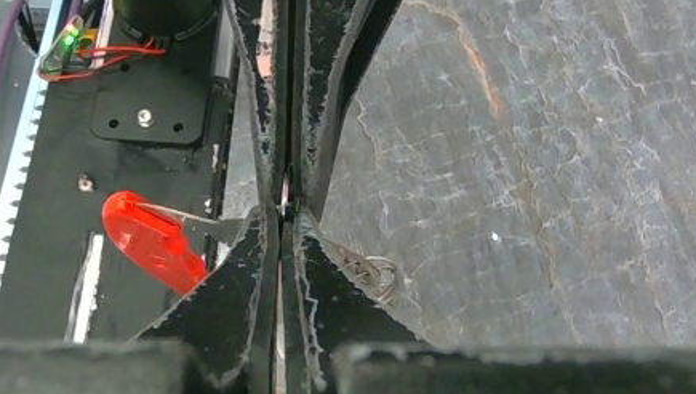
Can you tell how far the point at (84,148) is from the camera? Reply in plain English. 16.0 in, roughly.
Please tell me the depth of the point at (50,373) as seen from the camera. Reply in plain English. Estimated at 1.3 in.
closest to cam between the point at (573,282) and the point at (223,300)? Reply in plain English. The point at (223,300).
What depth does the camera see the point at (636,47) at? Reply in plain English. Depth: 18.3 in.
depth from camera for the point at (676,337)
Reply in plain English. 15.7 in.
